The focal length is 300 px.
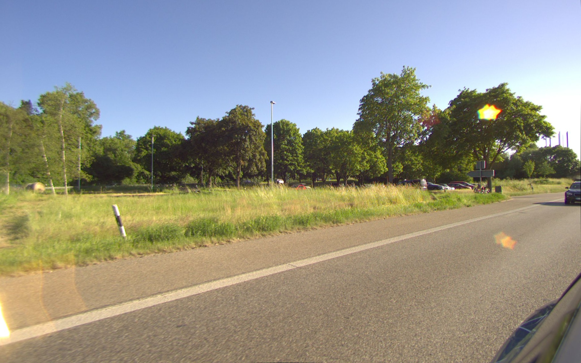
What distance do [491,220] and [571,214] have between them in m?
5.04

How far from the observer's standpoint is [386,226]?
9.79m

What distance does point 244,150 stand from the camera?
142 ft

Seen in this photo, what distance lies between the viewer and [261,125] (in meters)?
44.7

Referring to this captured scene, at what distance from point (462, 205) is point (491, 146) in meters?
26.7

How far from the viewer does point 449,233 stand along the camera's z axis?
8437mm

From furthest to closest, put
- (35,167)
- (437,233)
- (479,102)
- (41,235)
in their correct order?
(479,102) > (35,167) > (437,233) > (41,235)

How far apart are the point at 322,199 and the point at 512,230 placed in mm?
9157

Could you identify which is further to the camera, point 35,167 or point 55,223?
point 35,167

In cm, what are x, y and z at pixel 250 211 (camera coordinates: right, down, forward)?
(-135, 120, 1107)

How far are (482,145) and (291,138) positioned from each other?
130 ft

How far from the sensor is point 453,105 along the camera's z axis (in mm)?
32911

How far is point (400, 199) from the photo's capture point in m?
17.9

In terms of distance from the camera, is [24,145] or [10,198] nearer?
[10,198]

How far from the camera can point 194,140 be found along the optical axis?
40320 millimetres

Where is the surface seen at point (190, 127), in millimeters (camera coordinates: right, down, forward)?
(-16468, -8347, 51271)

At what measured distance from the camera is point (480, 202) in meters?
19.8

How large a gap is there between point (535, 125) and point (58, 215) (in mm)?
41281

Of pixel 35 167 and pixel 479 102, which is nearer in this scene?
pixel 35 167

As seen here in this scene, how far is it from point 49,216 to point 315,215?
840cm

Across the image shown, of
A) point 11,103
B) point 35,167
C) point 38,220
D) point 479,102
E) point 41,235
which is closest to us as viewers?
point 41,235

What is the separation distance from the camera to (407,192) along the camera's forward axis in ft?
65.3

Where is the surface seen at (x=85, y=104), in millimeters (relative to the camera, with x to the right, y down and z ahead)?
(-51064, -18039, 76405)
